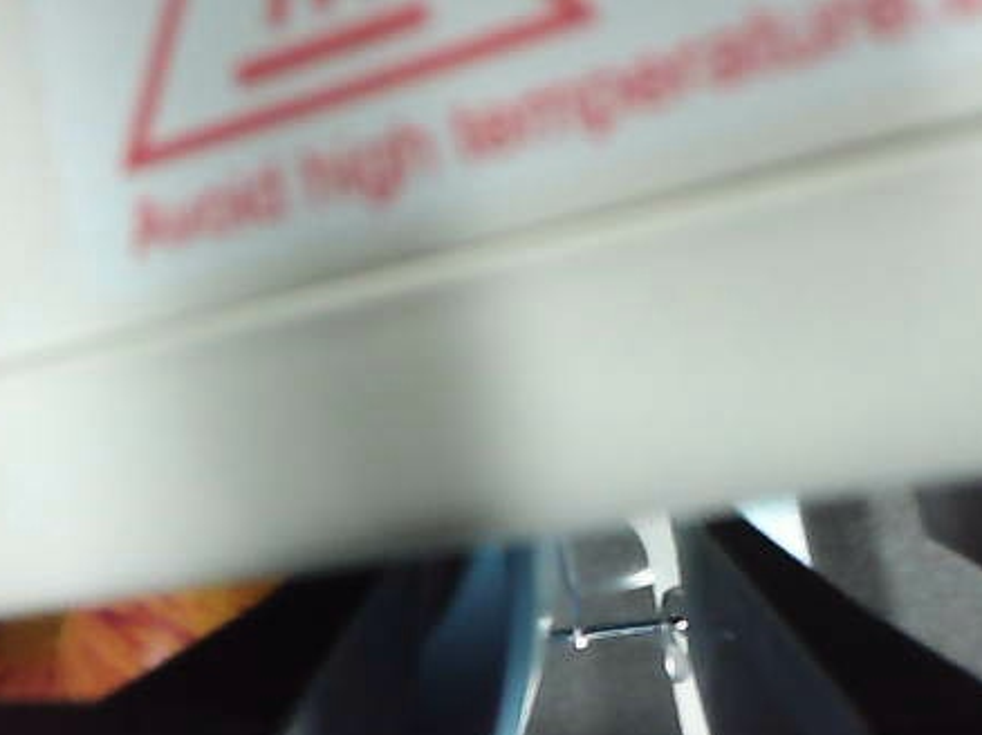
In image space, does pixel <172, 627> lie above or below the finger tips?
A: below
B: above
A

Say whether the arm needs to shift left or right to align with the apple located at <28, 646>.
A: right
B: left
B

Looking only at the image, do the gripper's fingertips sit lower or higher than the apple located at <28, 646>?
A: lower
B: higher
B

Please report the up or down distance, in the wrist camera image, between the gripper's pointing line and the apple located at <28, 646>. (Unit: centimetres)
Down 0.8 centimeters

